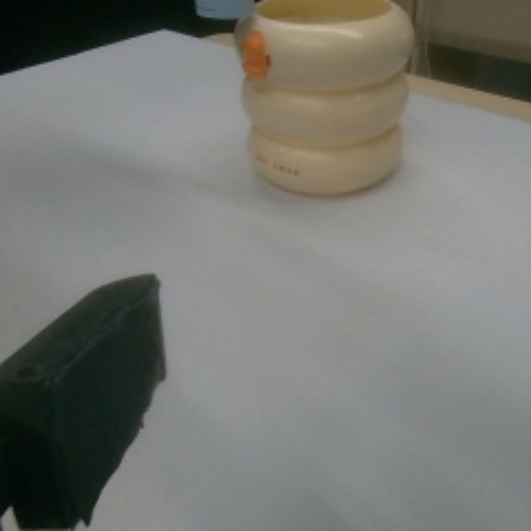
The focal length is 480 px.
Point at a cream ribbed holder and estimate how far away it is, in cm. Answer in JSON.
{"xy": [324, 49], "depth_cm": 24.6}
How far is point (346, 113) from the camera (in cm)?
26.9
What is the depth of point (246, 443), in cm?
17.9
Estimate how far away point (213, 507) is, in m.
0.161
